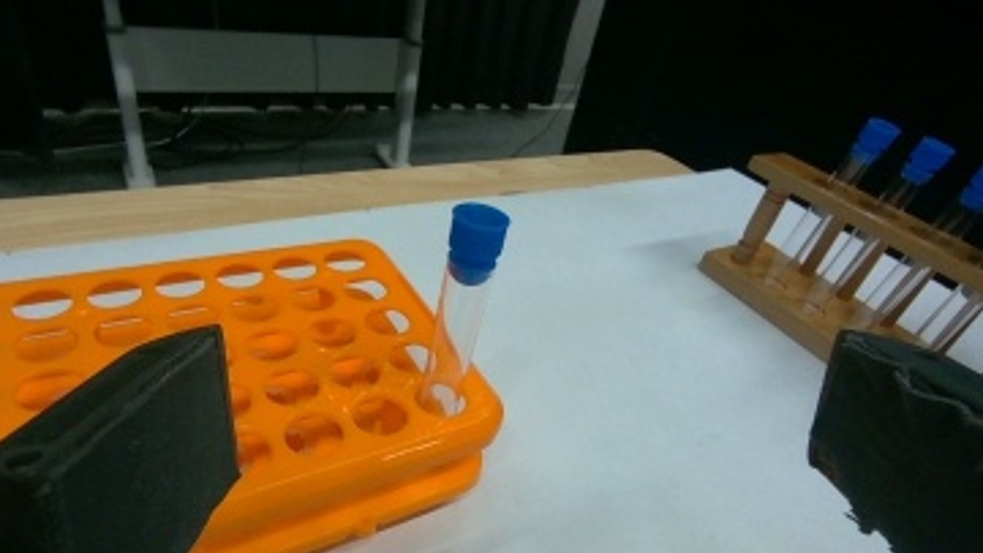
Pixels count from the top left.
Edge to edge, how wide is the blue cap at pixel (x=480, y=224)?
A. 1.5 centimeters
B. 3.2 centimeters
A

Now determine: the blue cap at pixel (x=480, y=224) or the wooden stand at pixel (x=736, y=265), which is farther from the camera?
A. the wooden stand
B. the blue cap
A

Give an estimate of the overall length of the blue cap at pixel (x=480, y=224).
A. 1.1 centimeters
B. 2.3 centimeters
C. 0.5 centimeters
B

